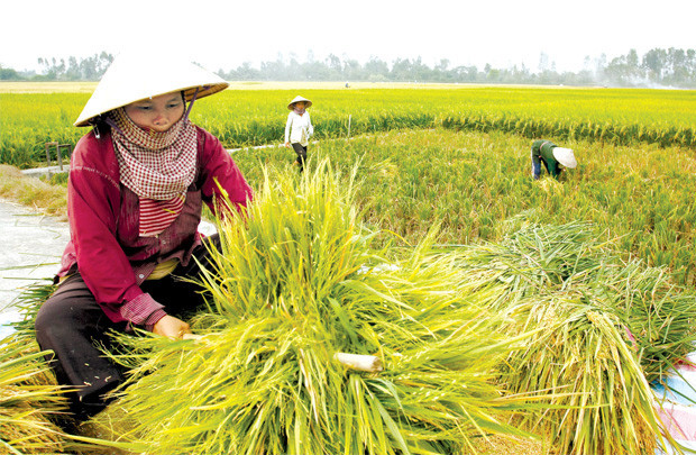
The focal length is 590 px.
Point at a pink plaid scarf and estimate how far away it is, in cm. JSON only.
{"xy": [155, 167], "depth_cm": 169.5}
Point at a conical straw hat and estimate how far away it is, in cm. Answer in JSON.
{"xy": [147, 82], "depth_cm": 156.5}
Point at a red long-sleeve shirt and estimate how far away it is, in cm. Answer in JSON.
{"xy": [119, 224], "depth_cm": 171.9}
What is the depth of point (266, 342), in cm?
124.2
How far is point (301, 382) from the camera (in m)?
1.215
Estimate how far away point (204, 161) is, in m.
1.890
